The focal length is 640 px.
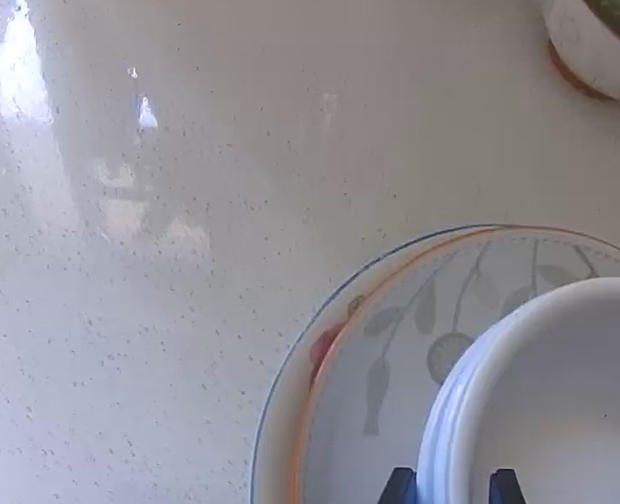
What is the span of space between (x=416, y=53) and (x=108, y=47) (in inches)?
5.76

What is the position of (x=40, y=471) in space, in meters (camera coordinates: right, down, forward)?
(-0.098, 0.072, 0.202)

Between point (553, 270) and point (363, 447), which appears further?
point (553, 270)

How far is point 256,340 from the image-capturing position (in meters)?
0.236

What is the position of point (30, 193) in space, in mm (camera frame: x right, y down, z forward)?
(-114, -26, 241)

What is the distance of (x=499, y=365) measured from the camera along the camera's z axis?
0.474 feet

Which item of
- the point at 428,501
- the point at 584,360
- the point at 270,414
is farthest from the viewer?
the point at 270,414

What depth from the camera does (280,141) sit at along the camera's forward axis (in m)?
0.269

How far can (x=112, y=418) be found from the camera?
21.5cm

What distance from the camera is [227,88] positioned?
0.902ft

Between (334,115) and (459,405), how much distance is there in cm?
17.1

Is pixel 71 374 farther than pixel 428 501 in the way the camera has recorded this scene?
Yes

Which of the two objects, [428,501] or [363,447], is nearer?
[428,501]

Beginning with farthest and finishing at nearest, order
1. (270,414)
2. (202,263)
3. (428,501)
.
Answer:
(202,263), (270,414), (428,501)

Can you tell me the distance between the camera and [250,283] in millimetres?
243

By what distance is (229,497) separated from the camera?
21.1 centimetres

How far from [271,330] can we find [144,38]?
0.482ft

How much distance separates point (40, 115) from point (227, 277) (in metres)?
0.110

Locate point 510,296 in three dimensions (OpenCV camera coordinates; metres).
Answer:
(0.071, 0.015, 0.221)

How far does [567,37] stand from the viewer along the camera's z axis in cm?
27.8

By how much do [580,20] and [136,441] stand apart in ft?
0.829

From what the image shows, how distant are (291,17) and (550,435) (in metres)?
0.223

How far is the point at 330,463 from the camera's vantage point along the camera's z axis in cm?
19.3
